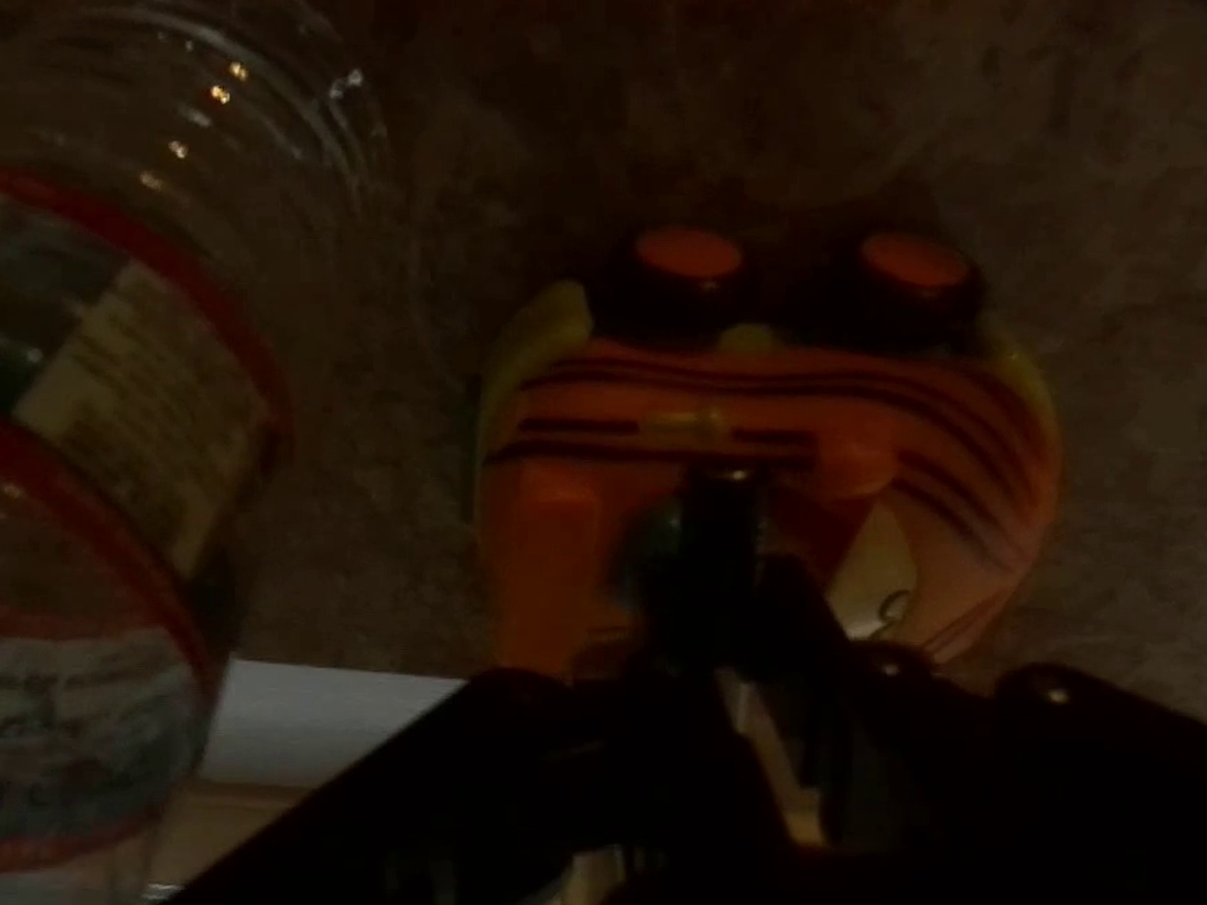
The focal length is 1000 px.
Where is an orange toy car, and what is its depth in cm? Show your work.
Location: (856, 391)
Edges: (476, 456), (1056, 435)
Size in the image = √((1056 − 476)² + (456 − 435)²) = 580 px
Physical size ≈ 10.8 cm
Depth = focal length × physical size / size in the image = 1000 × 10.8 / 580 = 18.6 cm
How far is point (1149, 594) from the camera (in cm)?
26.8
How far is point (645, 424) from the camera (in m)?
0.180
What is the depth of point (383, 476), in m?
0.244
